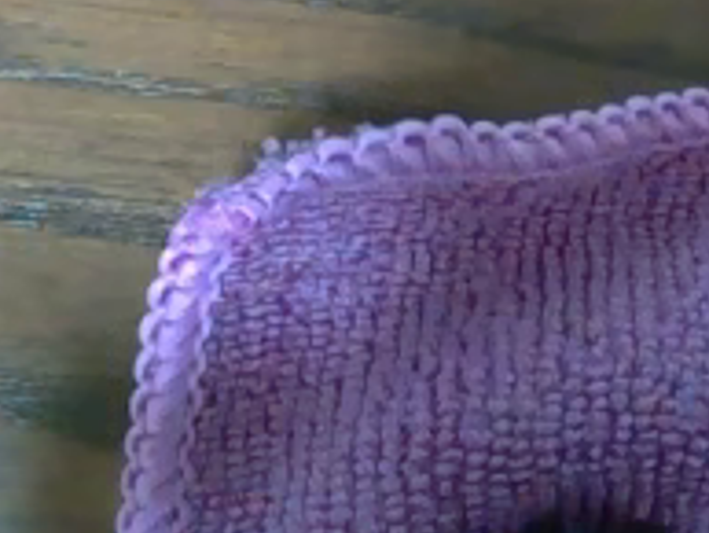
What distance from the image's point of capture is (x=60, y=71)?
0.347ft

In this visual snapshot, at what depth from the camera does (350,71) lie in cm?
10.5

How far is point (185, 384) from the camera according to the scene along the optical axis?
100mm

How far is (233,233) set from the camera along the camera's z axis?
100 millimetres

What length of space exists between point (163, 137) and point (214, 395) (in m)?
0.022

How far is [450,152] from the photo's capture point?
0.100 metres

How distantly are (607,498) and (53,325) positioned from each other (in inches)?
1.87

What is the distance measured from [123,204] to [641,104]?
4.4 centimetres

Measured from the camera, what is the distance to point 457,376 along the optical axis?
3.90 inches

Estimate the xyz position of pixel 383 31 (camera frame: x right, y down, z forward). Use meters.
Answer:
(0.003, -0.021, 0.106)

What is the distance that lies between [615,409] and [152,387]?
0.037 m

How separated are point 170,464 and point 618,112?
0.151ft

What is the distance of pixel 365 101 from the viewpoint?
10.5 cm

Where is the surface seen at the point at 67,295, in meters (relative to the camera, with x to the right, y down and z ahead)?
(-0.023, 0.002, 0.104)

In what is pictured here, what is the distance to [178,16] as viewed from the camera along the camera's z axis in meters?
0.106

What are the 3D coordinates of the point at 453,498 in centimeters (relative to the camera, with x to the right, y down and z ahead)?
(0.8, 1.9, 9.9)

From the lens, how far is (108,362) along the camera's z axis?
0.104 meters
